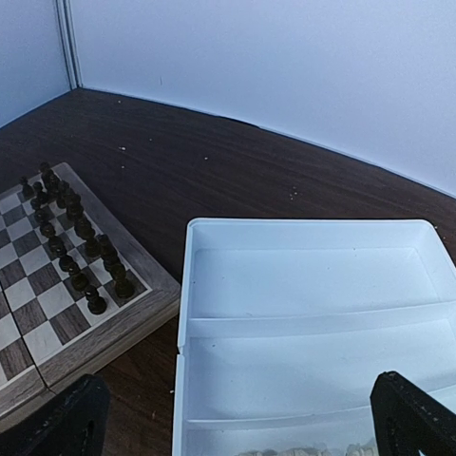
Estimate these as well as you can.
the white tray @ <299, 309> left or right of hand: Right.
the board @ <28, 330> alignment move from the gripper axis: Left by 17.9cm, down by 8.6cm.
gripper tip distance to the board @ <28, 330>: 22.7cm.
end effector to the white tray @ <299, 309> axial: 16.9cm.
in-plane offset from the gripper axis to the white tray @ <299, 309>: Right by 5.7cm, down by 9.8cm.
